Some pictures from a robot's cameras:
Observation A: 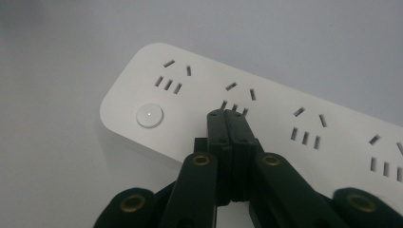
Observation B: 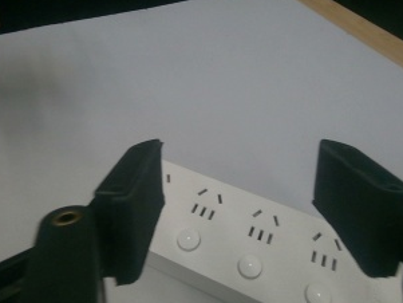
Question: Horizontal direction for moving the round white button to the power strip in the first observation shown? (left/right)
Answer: right

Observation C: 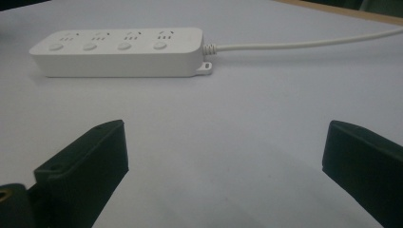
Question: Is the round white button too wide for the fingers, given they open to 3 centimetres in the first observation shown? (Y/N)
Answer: N.

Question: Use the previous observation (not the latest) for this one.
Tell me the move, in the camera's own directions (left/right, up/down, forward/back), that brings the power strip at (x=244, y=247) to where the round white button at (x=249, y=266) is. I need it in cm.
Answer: right 0.2; down 0.8; back 0.9

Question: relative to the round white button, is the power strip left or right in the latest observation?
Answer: right

